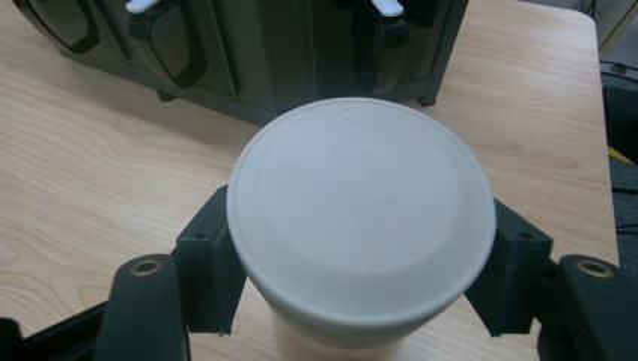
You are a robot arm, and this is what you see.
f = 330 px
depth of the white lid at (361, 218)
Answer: 5.5 cm
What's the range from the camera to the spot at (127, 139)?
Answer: 25.8 cm
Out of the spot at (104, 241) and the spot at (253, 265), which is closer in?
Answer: the spot at (253, 265)
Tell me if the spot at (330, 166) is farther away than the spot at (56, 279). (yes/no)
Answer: no
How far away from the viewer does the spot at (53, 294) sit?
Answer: 18.8 cm
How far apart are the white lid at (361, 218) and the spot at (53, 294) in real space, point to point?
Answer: 21.7 cm
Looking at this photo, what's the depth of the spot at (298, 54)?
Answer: 19.6 cm
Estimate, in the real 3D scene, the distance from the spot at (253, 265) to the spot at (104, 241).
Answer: 20.1 cm
